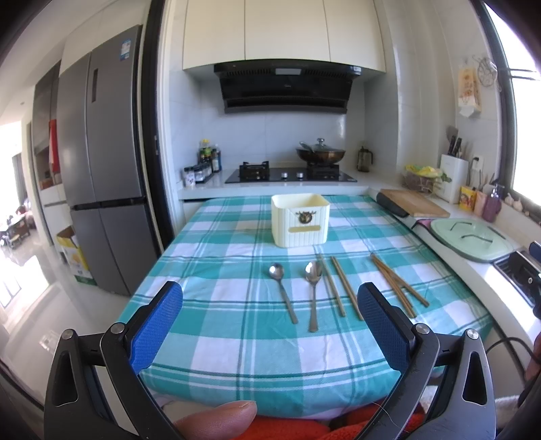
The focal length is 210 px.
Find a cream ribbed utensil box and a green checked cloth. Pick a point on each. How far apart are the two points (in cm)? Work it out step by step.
Cream ribbed utensil box: at (299, 217), depth: about 56.7 cm
Green checked cloth: at (233, 344), depth: about 31.2 cm
Difference in the image plane: about 26.6 cm
Depth difference = 56.7 - 31.2 = 25.5 cm
Total distance = sqrt(difference in the image plane^2 + depth difference^2) = sqrt(26.6^2 + 25.5^2) = 36.8 cm
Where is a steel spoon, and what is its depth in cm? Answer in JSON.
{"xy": [277, 269], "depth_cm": 48.3}
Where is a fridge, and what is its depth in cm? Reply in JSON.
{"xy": [115, 225], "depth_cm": 104.6}
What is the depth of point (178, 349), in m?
0.29
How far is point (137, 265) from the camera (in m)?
1.16
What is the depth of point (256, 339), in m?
0.32
